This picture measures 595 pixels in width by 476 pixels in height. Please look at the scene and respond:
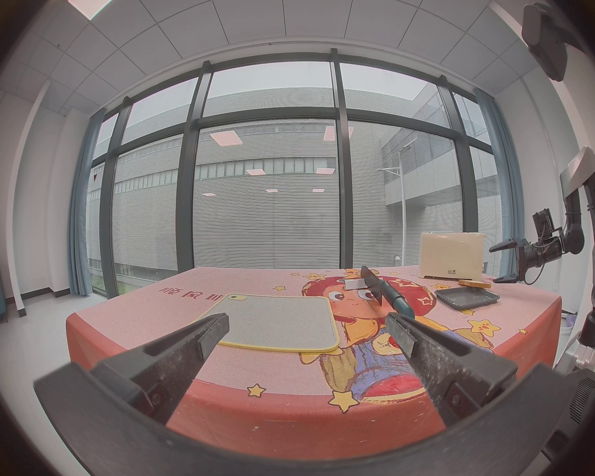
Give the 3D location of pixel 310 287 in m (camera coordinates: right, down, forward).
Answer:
(0.041, 0.159, 0.538)

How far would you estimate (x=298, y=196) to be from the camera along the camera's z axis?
144.4cm

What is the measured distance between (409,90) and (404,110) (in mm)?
342

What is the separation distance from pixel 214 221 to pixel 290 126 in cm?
114.1

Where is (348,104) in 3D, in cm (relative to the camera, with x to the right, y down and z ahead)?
(48.5, -128.2, 132.2)

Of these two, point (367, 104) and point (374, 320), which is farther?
point (367, 104)

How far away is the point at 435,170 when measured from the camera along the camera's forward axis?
1.304 m

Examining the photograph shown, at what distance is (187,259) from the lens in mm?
1440

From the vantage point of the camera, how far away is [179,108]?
4.547ft

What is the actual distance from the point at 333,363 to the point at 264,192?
142.0cm

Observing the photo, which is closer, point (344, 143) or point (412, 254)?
point (344, 143)

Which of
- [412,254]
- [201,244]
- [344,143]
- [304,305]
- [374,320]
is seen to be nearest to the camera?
[374,320]

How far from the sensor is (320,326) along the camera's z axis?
307 millimetres

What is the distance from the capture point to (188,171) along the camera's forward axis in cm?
139.2

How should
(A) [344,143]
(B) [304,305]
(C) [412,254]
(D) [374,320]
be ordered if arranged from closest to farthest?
(D) [374,320], (B) [304,305], (A) [344,143], (C) [412,254]

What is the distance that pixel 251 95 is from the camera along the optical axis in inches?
54.68

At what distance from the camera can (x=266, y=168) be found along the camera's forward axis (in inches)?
56.72

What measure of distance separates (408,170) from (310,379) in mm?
1752

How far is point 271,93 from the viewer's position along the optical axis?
1.379 meters

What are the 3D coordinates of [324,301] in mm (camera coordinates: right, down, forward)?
(70, 166, 424)

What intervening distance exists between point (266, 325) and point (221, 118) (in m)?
1.848

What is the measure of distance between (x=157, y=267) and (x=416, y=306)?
213.9 cm

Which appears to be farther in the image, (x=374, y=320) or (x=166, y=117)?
(x=166, y=117)
